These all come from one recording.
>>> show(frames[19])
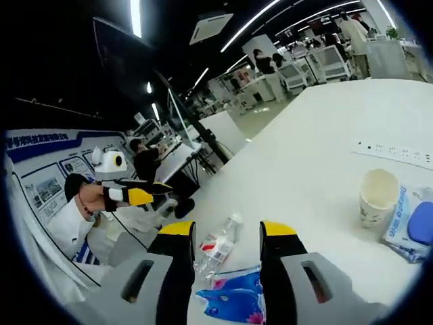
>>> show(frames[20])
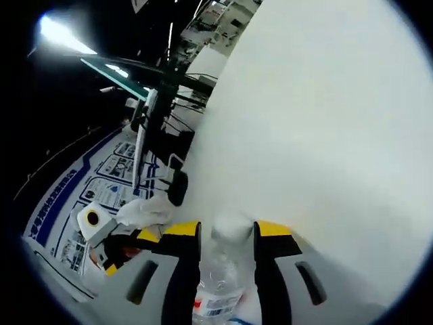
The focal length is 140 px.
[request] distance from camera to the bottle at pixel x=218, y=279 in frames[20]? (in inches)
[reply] 5.7
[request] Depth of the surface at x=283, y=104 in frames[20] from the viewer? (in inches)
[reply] 5.3
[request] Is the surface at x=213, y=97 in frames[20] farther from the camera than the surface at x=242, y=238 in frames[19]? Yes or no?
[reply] Yes.
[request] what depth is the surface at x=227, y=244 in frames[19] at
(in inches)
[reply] 10.0
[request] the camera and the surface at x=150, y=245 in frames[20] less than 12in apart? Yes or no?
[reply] Yes.
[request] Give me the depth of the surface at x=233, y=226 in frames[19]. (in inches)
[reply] 11.1
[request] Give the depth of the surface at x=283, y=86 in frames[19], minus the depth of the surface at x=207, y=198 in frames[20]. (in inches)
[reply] 109.7
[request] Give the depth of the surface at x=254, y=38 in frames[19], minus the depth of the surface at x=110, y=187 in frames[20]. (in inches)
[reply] 83.1
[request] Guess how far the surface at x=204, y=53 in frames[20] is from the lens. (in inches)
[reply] 54.5
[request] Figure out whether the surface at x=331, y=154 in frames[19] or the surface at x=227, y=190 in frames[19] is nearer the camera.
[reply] surface at x=331, y=154 in frames[19]
